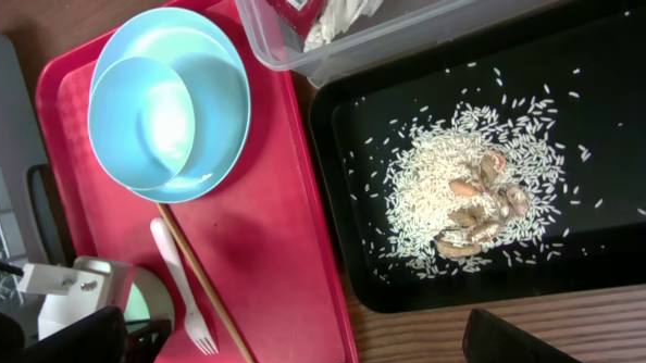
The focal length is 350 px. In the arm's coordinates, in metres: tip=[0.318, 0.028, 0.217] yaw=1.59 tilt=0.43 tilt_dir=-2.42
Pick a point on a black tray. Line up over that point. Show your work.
Black tray: at (582, 36)
Spot straight below the gripper: (369, 209)
Gap right in the image ≈ 0.146 m
Gap up in the image ≈ 0.130 m
Image right, in the arm's axes = (cos(yaw), sin(yaw)) = (cos(1.59), sin(1.59)) = (-0.019, 1.000)
Image up, in the arm's axes = (-sin(yaw), cos(yaw)) = (-1.000, -0.019)
Move = gap right * image right + gap up * image up = 0.146 * (-0.019, 1.000) + 0.130 * (-1.000, -0.019) = (-0.133, 0.144) m
Goal = tip + move = (0.318, 0.028) + (-0.133, 0.144) = (0.185, 0.172) m
Distance to move = sqrt((-0.133)^2 + 0.144^2) = 0.196 m
Lined up before moving (within 0.02 m)? 0.196 >= 0.02, so no
